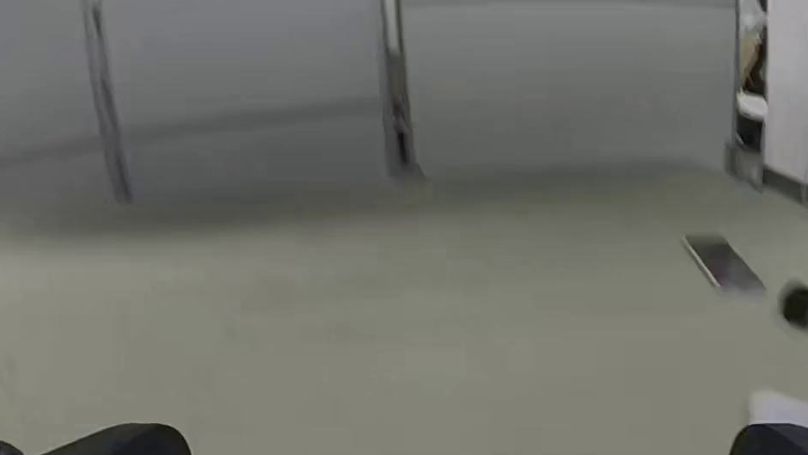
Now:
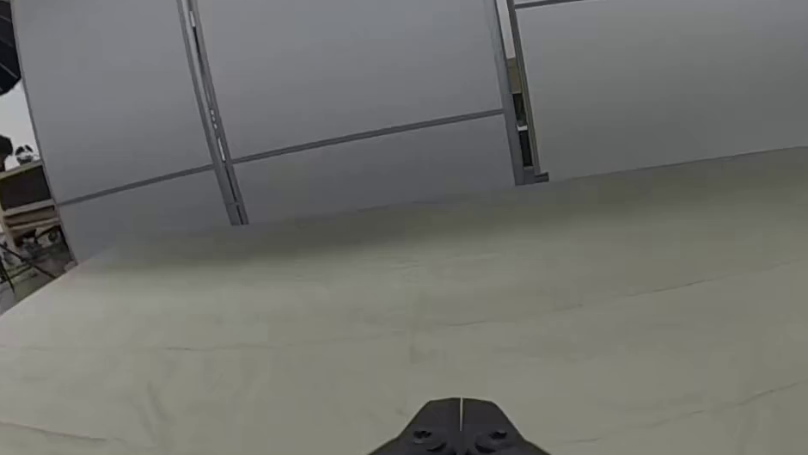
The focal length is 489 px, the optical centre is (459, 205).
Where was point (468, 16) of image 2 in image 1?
[357, 8]
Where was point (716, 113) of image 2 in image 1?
[596, 120]
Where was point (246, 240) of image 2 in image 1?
[120, 216]
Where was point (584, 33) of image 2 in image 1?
[470, 32]
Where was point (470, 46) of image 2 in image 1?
[356, 37]
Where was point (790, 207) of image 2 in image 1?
[636, 215]
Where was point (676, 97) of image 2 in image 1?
[557, 101]
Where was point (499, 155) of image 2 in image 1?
[375, 147]
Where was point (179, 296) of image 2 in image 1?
[50, 267]
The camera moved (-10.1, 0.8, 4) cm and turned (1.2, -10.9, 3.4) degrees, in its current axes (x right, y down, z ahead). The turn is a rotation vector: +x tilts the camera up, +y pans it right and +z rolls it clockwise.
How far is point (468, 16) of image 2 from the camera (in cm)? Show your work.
Match in image 1: (357, 8)
Lens distortion: too large to triangulate
Depth by eye ≈ 139.8 cm
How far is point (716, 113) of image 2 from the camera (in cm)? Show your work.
Match in image 1: (596, 120)
Lens distortion: too large to triangulate
Depth by eye ≈ 142.3 cm
